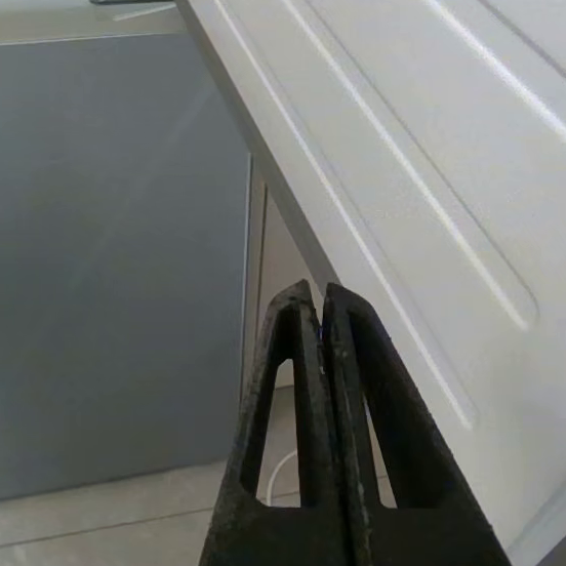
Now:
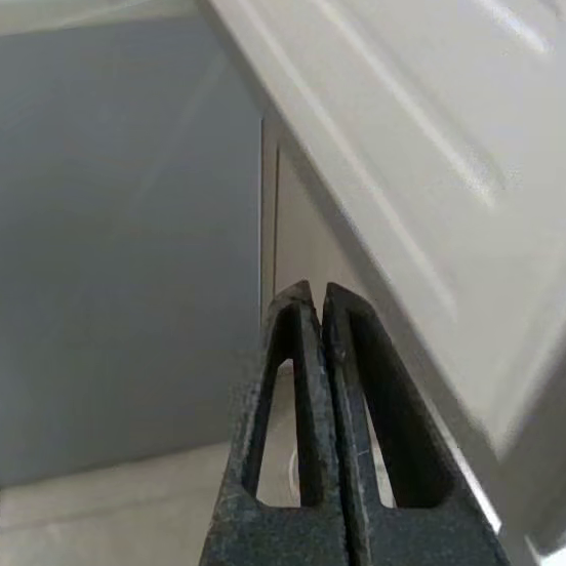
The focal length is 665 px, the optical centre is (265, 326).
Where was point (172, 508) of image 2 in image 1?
[145, 531]
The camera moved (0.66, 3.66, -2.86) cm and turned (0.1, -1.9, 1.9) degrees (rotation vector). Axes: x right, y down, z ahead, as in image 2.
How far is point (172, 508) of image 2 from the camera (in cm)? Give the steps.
In image 1: (145, 531)
Lens distortion: small
With the camera's turn undone = (145, 531) rotated by (-0.1, 1.9, -1.9) degrees = (174, 535)
Parallax in y = 535 − 508 = 27 px
Pixels from centre = 535 − 326 = 209 px
Depth = (focal length × move down − pixels from centre × move ahead) / parallax = (665 × 3.66 − 209 × (-2.86)) / 27 = (2433.9 − (-597.74)) / 27 = 3031.64 / 27 = 112.3 cm
